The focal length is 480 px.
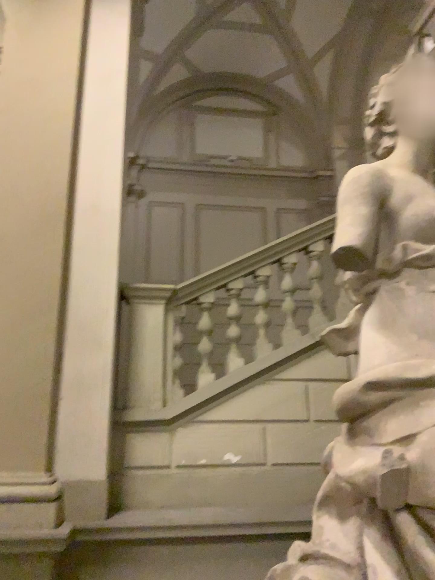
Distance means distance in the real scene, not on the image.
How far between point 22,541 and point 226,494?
133cm

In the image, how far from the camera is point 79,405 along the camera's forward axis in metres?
3.05

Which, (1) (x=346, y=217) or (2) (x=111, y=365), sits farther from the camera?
(2) (x=111, y=365)

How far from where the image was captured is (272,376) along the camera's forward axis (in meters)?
3.62

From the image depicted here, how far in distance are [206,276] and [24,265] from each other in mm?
1346

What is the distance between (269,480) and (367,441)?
5.54 ft

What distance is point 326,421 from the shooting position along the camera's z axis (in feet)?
11.7

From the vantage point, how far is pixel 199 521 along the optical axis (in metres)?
2.95

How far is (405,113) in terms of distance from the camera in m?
2.42

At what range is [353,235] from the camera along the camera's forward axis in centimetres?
221

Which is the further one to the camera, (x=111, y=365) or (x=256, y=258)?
(x=256, y=258)

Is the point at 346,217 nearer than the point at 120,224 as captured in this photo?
Yes

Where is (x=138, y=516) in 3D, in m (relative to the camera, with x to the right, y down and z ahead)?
(-0.48, 1.43, 2.98)

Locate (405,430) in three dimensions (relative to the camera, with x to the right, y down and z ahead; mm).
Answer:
(684, 531, 1750)

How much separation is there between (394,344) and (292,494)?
185 cm

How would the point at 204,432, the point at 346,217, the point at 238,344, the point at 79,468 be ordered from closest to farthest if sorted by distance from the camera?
the point at 346,217
the point at 79,468
the point at 204,432
the point at 238,344

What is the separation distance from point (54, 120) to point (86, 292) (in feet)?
4.11

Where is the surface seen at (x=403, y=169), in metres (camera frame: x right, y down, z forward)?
(0.93, -0.57, 2.41)

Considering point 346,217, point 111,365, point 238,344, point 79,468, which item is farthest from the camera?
point 238,344

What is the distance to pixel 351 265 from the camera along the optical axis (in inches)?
89.4

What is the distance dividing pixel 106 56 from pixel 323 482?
3.36 metres

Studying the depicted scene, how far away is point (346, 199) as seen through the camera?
2371 millimetres

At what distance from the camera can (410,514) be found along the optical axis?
5.86 feet
